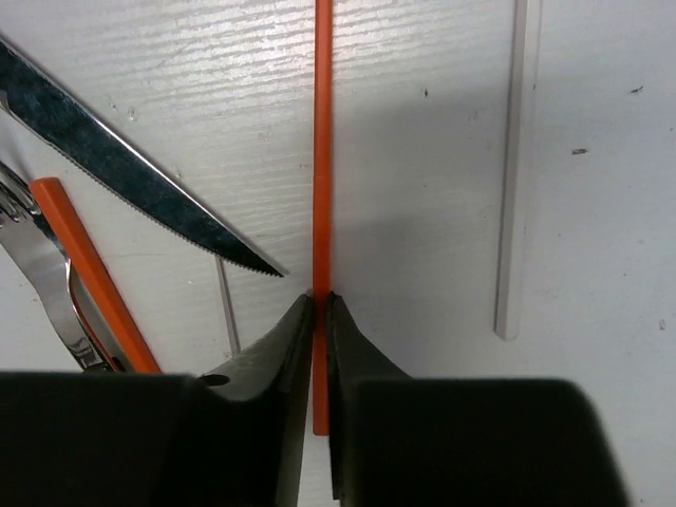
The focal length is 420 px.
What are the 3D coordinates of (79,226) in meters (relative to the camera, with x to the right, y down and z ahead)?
(-0.089, -0.011, 0.140)

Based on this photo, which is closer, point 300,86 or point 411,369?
point 300,86

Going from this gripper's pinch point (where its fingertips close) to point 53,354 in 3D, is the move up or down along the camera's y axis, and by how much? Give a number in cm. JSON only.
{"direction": "down", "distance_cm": 2.1}

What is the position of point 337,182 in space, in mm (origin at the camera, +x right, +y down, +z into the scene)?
(0, -25, 133)

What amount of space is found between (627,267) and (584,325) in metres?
0.025

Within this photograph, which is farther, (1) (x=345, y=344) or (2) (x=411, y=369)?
(2) (x=411, y=369)

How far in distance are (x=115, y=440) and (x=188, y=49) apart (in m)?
0.120

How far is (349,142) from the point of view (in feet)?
0.422

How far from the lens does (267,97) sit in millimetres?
125

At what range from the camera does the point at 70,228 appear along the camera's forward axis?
138 millimetres

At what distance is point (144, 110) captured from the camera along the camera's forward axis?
127mm

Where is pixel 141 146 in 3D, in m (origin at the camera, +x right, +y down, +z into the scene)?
(-0.063, -0.036, 0.131)

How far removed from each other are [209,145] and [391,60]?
0.201 feet

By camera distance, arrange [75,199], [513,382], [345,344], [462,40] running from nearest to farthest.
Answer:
1. [513,382]
2. [345,344]
3. [462,40]
4. [75,199]

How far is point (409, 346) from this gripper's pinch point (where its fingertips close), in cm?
3.7

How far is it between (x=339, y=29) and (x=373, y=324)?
9.7 centimetres

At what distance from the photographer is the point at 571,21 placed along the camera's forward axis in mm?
115

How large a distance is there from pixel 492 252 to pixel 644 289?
5.6 centimetres

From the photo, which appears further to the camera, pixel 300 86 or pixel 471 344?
pixel 471 344

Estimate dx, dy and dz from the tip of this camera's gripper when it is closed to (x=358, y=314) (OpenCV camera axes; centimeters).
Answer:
(1.4, 0.3, 0.1)

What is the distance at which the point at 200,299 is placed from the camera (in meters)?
0.150

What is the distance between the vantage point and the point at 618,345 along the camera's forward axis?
5.96 inches

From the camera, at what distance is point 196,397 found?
0.033 meters

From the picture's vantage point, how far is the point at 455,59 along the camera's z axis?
11.9 cm

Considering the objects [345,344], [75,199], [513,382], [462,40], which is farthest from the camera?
[75,199]

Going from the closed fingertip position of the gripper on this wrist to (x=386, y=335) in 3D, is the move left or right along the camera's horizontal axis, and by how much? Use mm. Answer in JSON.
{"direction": "right", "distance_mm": 24}

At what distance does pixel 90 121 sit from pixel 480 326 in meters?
0.147
